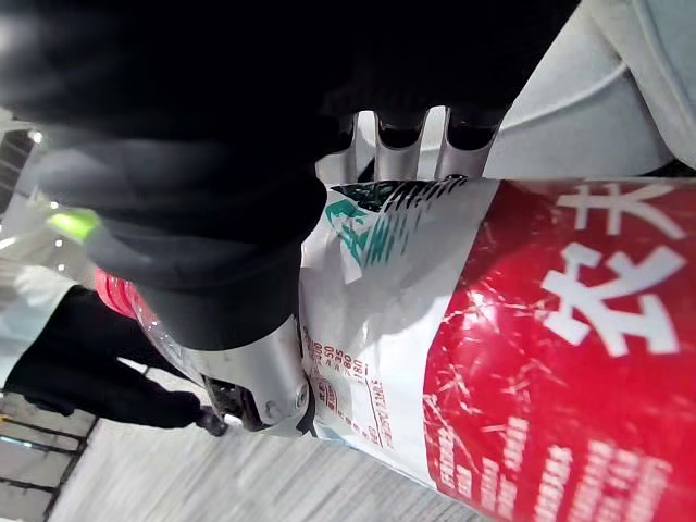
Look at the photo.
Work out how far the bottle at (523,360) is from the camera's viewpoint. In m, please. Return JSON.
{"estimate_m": 0.058}

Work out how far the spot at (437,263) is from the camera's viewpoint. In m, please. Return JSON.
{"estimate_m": 0.073}

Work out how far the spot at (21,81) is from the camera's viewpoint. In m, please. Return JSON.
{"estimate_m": 0.037}

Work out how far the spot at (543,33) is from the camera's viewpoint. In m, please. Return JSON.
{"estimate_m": 0.062}

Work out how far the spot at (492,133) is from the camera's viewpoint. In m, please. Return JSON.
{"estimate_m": 0.114}

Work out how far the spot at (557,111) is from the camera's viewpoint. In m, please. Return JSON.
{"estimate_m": 0.288}

